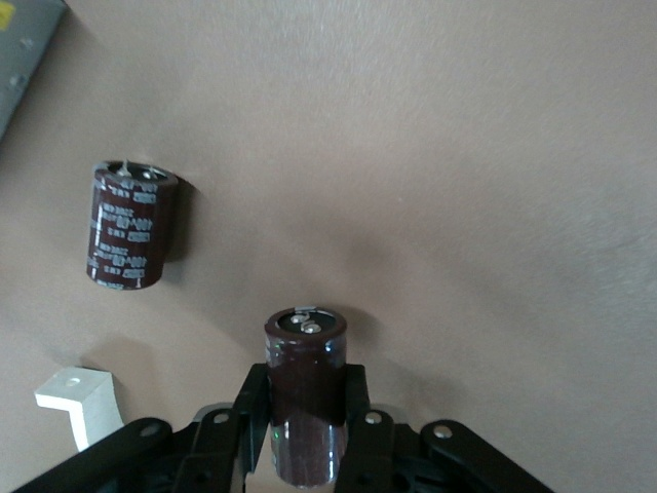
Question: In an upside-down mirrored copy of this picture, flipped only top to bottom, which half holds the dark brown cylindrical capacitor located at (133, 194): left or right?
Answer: Left.

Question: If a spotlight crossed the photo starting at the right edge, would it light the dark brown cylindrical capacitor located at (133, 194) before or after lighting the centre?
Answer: After.

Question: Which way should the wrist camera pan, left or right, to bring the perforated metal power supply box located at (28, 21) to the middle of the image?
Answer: Left.

